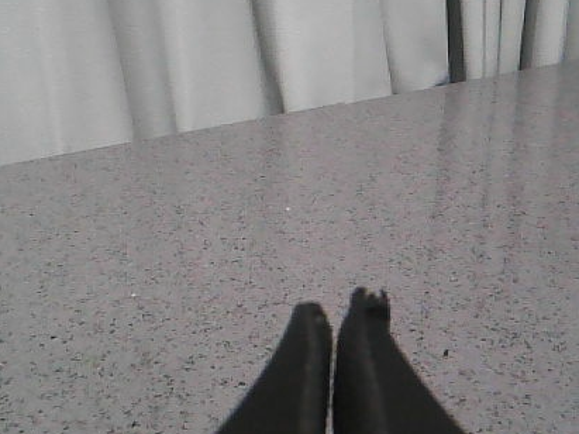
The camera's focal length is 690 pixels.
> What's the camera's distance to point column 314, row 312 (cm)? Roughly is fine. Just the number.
11
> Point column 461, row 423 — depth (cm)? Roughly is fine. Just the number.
33
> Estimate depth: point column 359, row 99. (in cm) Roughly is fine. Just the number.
73
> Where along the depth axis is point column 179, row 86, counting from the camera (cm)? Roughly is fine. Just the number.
64
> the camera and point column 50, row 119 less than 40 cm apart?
no
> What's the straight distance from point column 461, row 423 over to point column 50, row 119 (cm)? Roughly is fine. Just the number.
43
